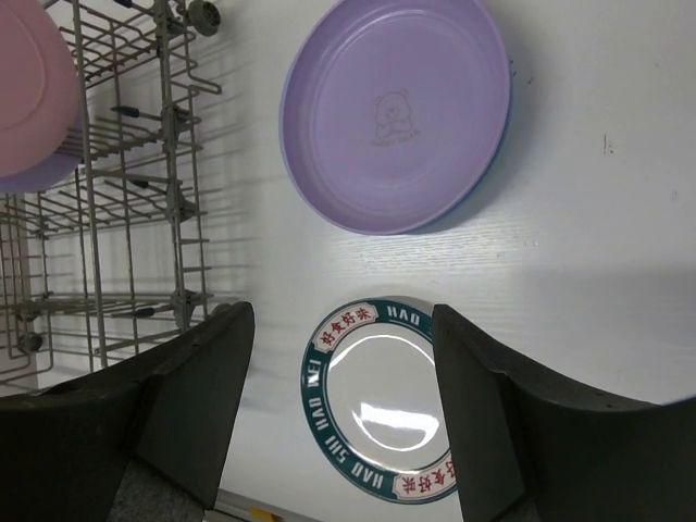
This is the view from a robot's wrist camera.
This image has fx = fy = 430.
the spot at pixel x=132, y=76 depth: 22.1 inches
the spot at pixel x=123, y=247 distance from viewpoint: 23.0 inches
3D dist the spot at pixel x=53, y=364 to the spot at pixel x=132, y=76: 19.0 inches
the spot at pixel x=125, y=33 distance from viewpoint: 22.1 inches
